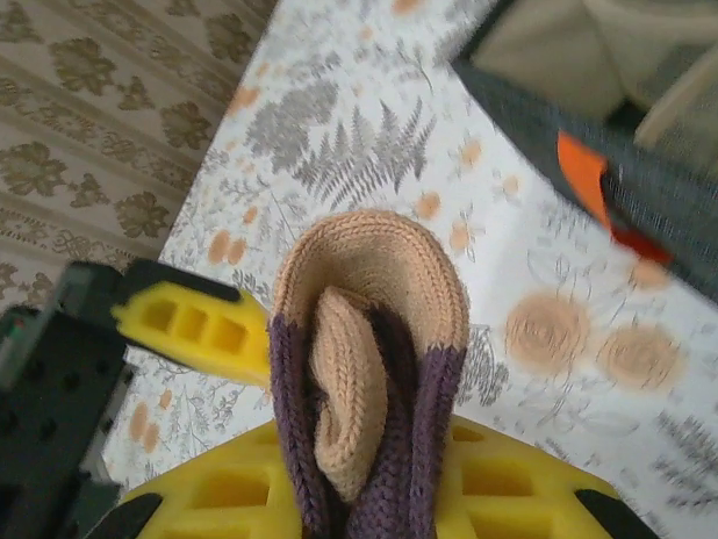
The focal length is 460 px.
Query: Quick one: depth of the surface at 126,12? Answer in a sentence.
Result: From where the picture was taken, the surface at 126,12 is about 56.1 cm away.
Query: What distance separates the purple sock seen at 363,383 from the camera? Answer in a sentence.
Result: The purple sock seen at 363,383 is at a depth of 6.9 cm.
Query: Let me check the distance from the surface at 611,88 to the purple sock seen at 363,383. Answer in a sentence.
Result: Between the surface at 611,88 and the purple sock seen at 363,383, the distance is 21.3 cm.
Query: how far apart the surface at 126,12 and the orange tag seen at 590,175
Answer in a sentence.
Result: A string stretched from the surface at 126,12 to the orange tag seen at 590,175 would measure 63.1 cm.
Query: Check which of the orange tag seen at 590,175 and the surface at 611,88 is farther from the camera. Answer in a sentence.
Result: From the camera's viewpoint, the farther of the orange tag seen at 590,175 and the surface at 611,88 is the surface at 611,88.
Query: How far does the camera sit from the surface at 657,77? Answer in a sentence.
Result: Judging by eye, the surface at 657,77 is 17.7 cm from the camera.
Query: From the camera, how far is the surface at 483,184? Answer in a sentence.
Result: The surface at 483,184 lies at roughly 27.5 cm from the camera.
